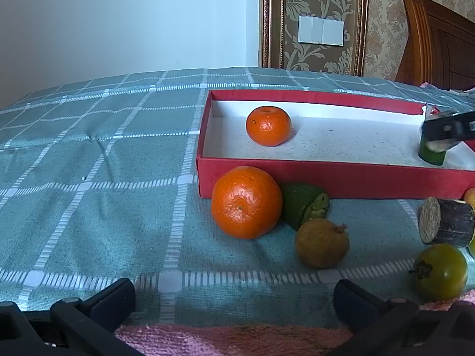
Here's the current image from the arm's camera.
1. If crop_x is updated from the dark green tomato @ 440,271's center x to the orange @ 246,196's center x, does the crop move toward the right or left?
left
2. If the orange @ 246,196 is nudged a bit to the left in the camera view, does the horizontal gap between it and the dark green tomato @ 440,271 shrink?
no
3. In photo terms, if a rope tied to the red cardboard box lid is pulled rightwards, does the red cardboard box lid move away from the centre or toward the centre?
away from the centre
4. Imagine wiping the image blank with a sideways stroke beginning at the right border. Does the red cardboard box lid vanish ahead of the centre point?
yes
